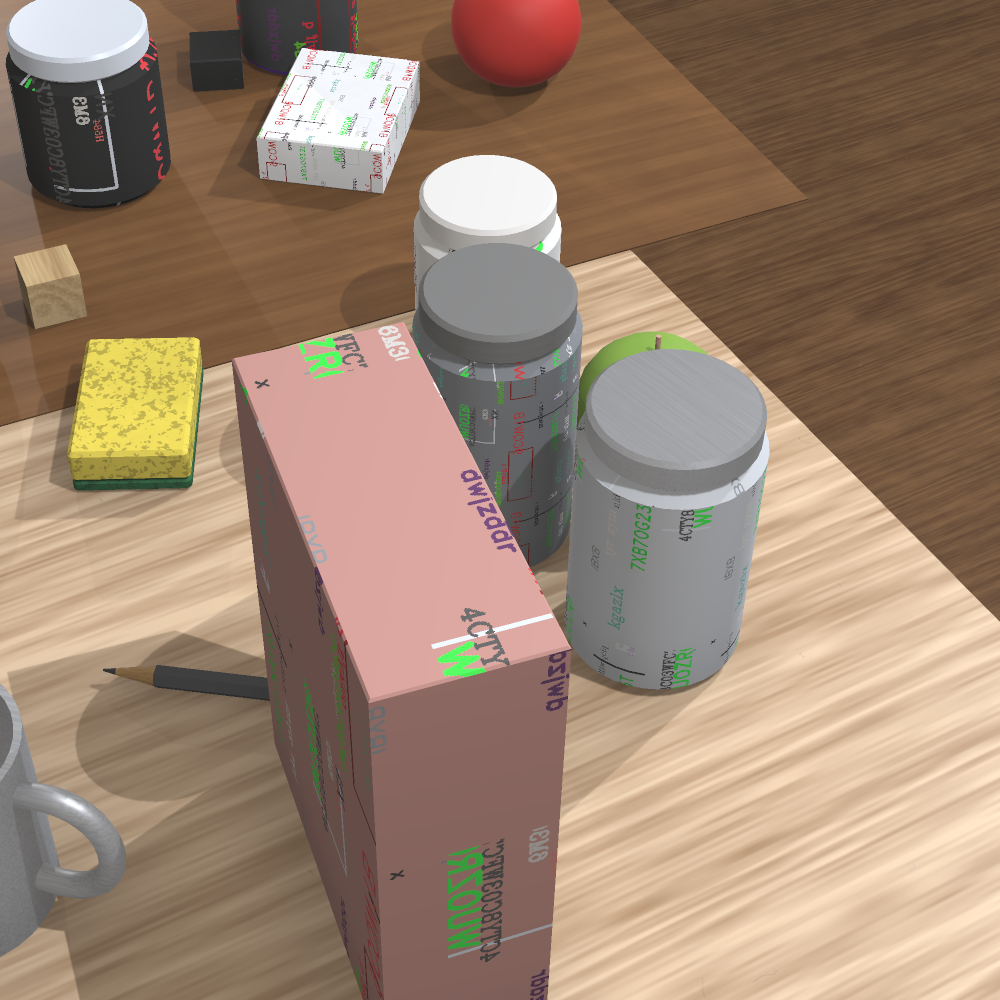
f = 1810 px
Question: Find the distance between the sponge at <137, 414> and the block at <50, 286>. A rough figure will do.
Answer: My estimate is 11 centimeters.

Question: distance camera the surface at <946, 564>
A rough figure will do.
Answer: Roughly 209 centimeters.

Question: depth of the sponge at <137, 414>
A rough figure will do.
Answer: The camera is 86 centimeters from the sponge at <137, 414>.

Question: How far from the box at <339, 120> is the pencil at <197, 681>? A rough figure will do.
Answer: Just about 40 centimeters.

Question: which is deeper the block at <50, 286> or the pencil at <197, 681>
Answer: The block is deeper.

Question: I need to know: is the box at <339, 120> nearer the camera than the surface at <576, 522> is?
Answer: no

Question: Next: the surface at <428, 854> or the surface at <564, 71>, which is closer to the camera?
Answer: I'd say the surface at <428, 854>.

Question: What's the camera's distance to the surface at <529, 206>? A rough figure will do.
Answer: Its depth is about 86 centimeters.

